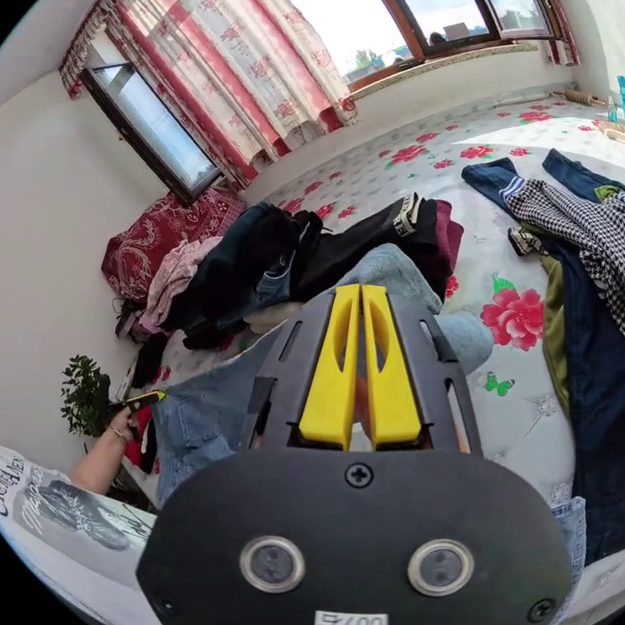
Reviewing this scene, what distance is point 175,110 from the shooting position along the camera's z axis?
1037mm

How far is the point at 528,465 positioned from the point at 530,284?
308mm

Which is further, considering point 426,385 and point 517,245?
point 517,245

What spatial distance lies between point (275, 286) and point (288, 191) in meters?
1.214

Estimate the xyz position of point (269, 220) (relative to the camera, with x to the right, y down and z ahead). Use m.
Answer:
(-0.098, -0.195, 0.486)

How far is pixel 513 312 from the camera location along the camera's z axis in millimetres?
309

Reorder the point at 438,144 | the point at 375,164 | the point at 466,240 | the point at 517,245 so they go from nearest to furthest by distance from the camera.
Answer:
the point at 517,245, the point at 466,240, the point at 438,144, the point at 375,164

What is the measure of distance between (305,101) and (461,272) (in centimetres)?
125.4

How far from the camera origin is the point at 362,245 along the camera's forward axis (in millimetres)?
347

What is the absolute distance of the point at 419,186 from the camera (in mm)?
675

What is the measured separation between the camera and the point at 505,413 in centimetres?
24.6

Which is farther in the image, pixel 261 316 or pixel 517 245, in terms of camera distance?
pixel 261 316

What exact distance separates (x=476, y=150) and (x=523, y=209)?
495 mm

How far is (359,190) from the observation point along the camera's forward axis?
0.898 m

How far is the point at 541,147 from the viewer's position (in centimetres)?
41.9

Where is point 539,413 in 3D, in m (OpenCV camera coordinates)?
(0.304, 0.153, 0.212)

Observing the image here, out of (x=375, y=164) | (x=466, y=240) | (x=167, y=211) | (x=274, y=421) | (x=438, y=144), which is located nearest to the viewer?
(x=274, y=421)

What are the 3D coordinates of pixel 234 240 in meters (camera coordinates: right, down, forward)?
(-0.182, -0.158, 0.510)

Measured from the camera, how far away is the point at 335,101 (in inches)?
36.92

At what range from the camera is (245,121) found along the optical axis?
3.589 ft

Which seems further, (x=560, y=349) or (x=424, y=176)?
(x=424, y=176)

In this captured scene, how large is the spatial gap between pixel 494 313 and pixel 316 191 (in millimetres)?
1113

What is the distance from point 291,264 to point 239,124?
1.271 meters
